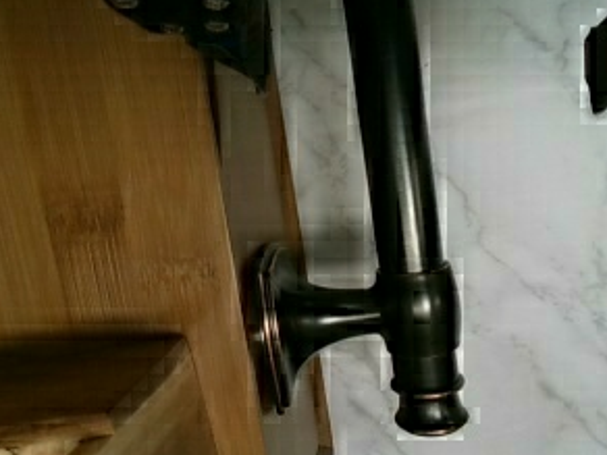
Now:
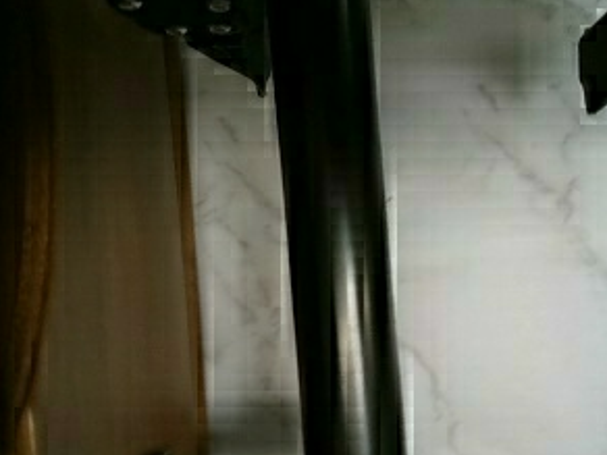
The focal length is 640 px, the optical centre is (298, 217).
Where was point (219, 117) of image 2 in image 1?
[290, 10]
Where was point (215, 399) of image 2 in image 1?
[304, 223]
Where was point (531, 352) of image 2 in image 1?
[537, 172]
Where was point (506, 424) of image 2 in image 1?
[519, 227]
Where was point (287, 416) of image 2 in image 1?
[357, 233]
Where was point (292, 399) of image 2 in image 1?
[359, 221]
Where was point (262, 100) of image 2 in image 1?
out of view
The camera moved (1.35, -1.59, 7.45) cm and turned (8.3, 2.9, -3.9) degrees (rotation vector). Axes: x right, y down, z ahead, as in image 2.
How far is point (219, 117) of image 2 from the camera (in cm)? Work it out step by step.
In image 1: (290, 10)
Lens distortion: small
With the camera's turn undone = (290, 10) rotated by (-8.3, -2.9, 3.9) degrees = (269, 107)
Disparity in x = 269 - 219 = 50 px
Pixels from centre = 269 - 298 = -29 px
Depth = (focal length * move right - pixels from centre * move ahead) / disparity = (640 * 1.35 - (-29) * 7.45) / 50 = (864 - (-216.05)) / 50 = 1080.05 / 50 = 21.6 cm
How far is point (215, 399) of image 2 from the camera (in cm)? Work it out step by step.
In image 1: (304, 223)
Lens distortion: small
With the camera's turn undone = (304, 223) rotated by (-8.3, -2.9, 3.9) degrees = (268, 316)
Disparity in y = 316 - 399 = -83 px
Pixels from centre = 316 - 217 = 99 px
Depth = (focal length * move down - pixels from centre * move ahead) / disparity = (640 * (-1.59) - 99 * 7.45) / (-83) = (-1017.6 - 737.55) / (-83) = -1755.15 / (-83) = 21.1 cm
